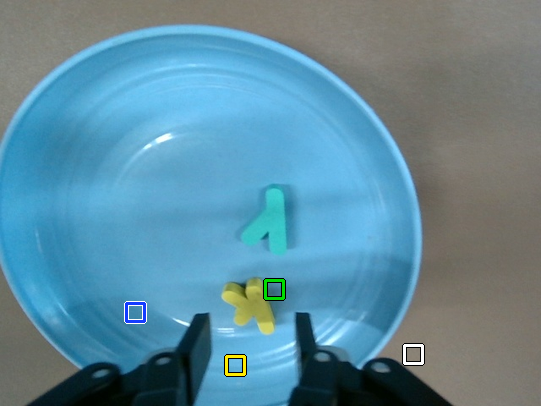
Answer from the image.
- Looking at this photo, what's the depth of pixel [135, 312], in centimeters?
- 18.5 centimeters
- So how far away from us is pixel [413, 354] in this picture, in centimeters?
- 19.5 centimeters
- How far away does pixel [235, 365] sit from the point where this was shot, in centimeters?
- 19.2 centimeters
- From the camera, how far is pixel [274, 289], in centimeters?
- 17.8 centimeters
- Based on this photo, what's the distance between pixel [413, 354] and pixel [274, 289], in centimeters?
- 9.6 centimeters
